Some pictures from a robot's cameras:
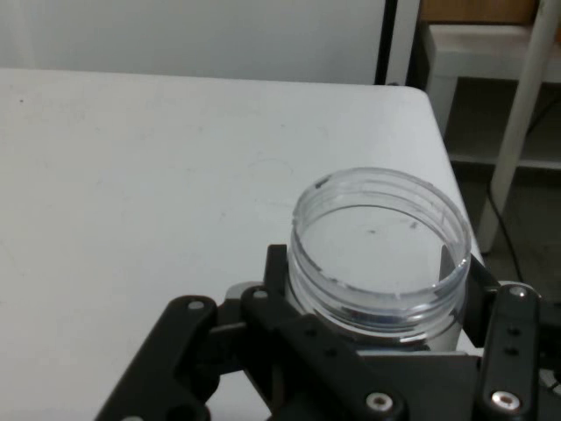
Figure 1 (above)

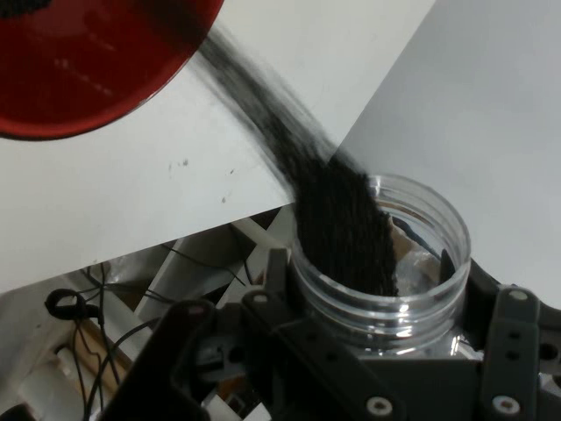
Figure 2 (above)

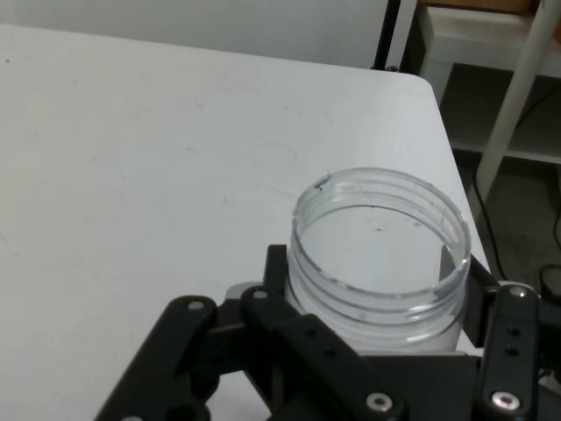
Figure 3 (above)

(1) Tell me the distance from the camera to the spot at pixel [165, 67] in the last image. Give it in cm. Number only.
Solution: 64.0
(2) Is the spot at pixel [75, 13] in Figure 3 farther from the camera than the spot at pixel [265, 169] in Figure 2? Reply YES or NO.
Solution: YES
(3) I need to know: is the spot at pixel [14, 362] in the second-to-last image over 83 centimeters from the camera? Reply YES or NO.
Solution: YES
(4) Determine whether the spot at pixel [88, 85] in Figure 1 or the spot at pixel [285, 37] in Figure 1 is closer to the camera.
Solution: spot at pixel [88, 85] in Figure 1
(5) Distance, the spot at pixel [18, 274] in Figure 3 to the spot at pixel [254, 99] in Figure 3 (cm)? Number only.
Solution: 32.1
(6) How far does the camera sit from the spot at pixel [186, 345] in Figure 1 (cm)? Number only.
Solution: 12.5
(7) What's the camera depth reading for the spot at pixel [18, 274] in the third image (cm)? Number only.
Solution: 38.0
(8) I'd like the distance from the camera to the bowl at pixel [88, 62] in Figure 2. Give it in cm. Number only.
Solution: 26.2
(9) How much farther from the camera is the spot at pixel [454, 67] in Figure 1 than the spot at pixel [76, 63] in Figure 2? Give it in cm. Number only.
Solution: 81.1
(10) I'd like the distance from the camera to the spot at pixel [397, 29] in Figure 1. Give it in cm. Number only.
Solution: 105.0
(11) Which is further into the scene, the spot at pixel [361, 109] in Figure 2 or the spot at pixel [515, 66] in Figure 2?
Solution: spot at pixel [515, 66] in Figure 2
